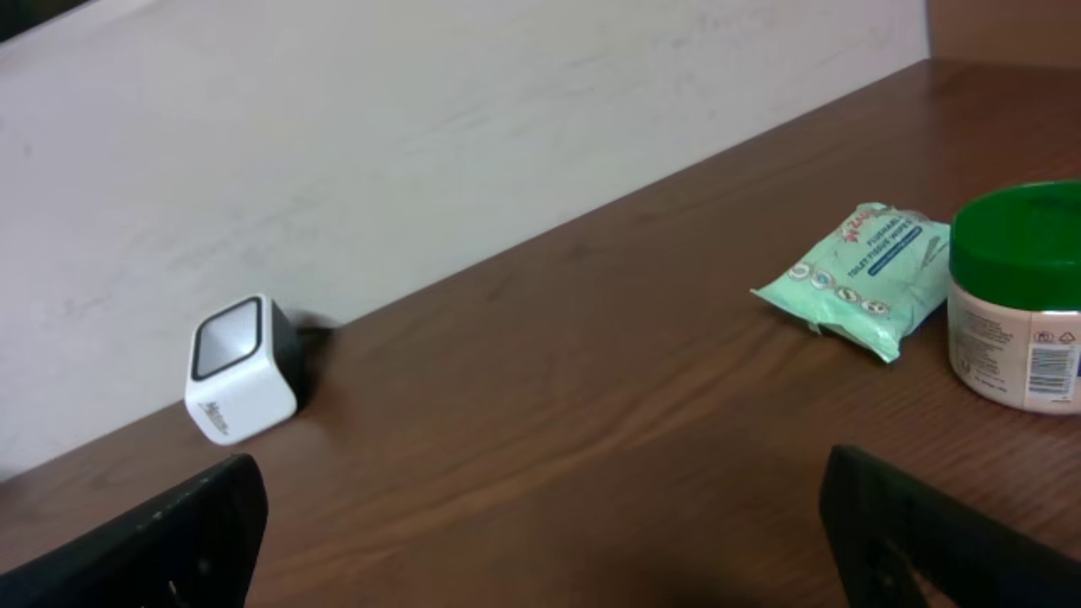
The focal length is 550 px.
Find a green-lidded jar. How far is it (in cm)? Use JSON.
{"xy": [1015, 242], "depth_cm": 22.2}
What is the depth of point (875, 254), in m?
0.329
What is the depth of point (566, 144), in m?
0.574
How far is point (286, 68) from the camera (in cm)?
50.1
